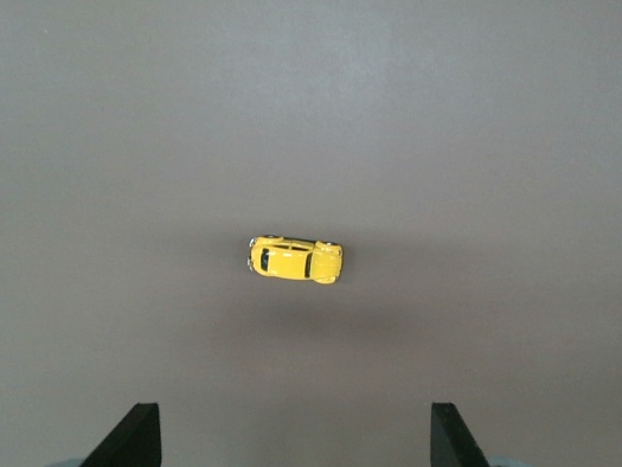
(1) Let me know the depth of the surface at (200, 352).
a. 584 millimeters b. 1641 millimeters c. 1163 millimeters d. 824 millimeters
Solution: a
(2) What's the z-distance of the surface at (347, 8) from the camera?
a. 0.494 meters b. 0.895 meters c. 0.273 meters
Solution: a
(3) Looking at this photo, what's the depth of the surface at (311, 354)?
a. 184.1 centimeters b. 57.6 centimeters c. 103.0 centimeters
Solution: b
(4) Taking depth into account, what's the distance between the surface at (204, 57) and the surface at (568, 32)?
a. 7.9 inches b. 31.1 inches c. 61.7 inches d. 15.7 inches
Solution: d
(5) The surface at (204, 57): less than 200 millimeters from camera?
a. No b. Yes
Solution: a
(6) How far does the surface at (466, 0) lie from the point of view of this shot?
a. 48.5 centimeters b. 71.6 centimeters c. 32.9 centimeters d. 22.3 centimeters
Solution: a
